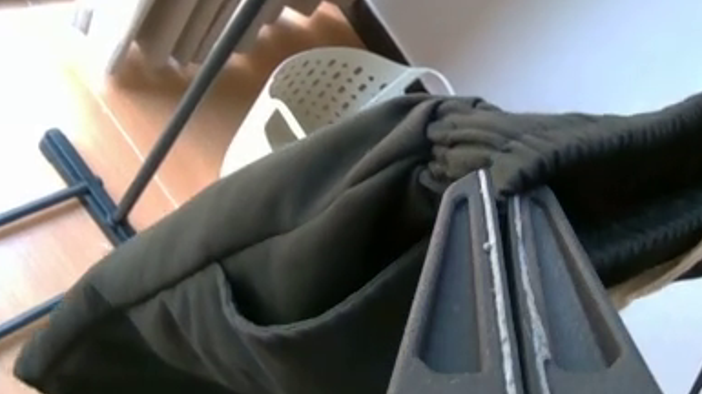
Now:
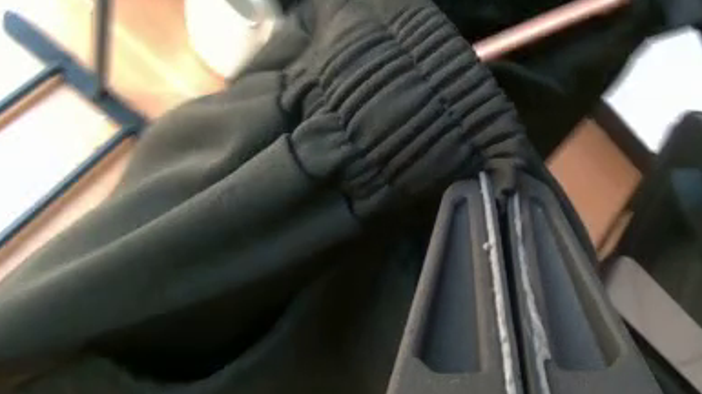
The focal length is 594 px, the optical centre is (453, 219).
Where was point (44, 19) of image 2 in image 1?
[81, 144]
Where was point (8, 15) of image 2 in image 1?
[49, 134]
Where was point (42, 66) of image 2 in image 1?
[67, 185]
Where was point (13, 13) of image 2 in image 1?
[56, 133]
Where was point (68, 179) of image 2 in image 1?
[53, 299]
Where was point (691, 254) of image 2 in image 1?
out of view
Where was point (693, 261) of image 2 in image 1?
out of view
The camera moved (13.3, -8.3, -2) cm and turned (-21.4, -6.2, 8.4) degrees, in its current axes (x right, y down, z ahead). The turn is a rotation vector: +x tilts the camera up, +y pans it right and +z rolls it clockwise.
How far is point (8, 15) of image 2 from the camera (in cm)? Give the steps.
Match in image 1: (49, 134)
Lens distortion: small
With the camera's turn undone = (49, 134) rotated by (21.4, 6.2, -8.4) degrees = (75, -39)
Disparity in x = 75 − 8 = 67 px
Pixels from centre = 75 − 453 = -378 px
Depth = (focal length × move right − pixels from centre × move ahead) ÷ disparity = (594 × 13.3 − (-378) × (-2)) ÷ 67 = (7900.2 − 756) ÷ 67 = 7144.2 ÷ 67 = 106.6 cm
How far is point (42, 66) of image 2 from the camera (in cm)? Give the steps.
Match in image 1: (67, 185)
Lens distortion: small
With the camera's turn undone = (67, 185) rotated by (21.4, 6.2, -8.4) degrees = (111, 13)
Disparity in x = 111 − 42 = 69 px
Pixels from centre = 111 − 453 = -342 px
Depth = (focal length × move right − pixels from centre × move ahead) ÷ disparity = (594 × 13.3 − (-342) × (-2)) ÷ 69 = (7900.2 − 684) ÷ 69 = 7216.2 ÷ 69 = 104.6 cm
